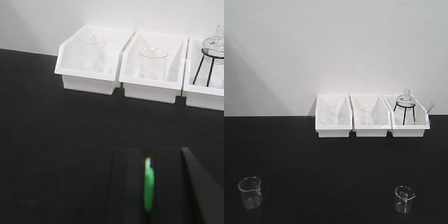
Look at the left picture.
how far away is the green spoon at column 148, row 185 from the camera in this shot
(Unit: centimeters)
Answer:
approximately 9.6 cm
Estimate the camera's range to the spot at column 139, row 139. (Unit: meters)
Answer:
approximately 0.672 m
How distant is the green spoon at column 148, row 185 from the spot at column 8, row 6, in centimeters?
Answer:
approximately 102.6 cm
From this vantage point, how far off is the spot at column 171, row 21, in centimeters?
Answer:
approximately 90.7 cm
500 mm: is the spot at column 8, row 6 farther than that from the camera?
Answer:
yes
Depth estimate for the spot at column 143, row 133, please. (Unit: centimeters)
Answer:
approximately 69.3 cm
